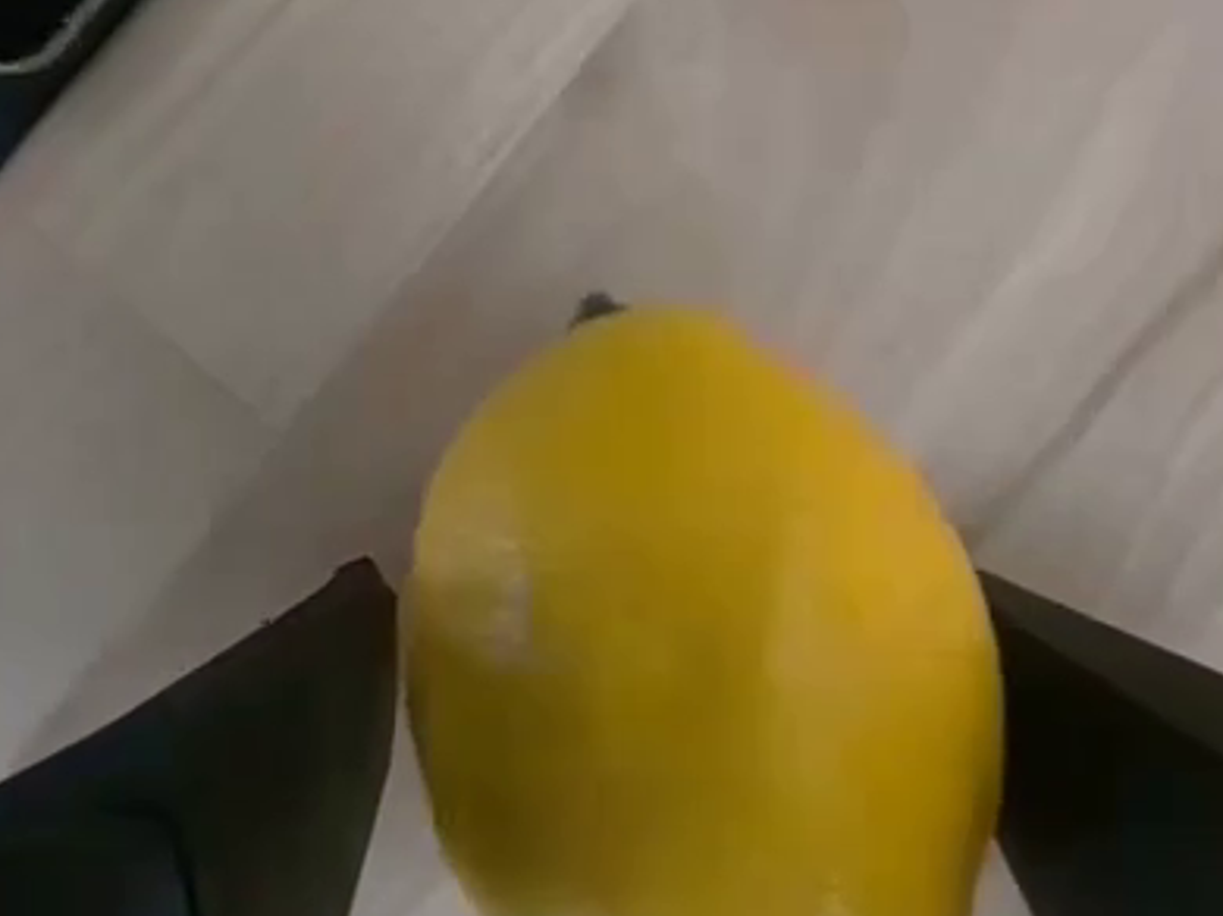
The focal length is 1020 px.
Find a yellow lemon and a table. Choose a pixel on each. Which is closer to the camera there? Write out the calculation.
Yellow lemon: pixel (688, 654), depth: about 7.6 cm
Table: pixel (1136, 155), depth: about 10.9 cm
Compare the depths: 7.6 < 10.9
Closer: yellow lemon
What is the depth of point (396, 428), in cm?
11.1
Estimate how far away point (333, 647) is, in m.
0.085
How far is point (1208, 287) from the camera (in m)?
0.109
